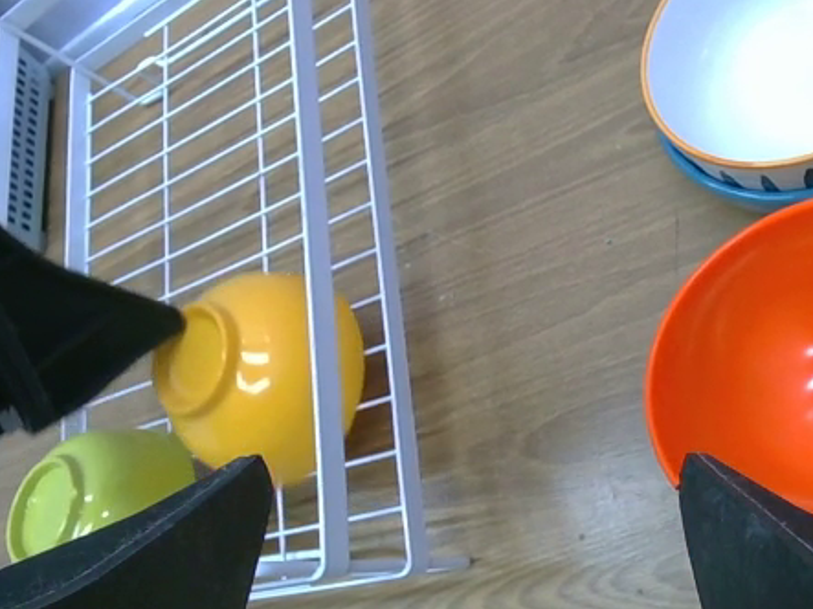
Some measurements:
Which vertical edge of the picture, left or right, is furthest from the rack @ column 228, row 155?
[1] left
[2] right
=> 2
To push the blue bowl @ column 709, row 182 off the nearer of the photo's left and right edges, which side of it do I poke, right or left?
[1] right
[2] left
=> 2
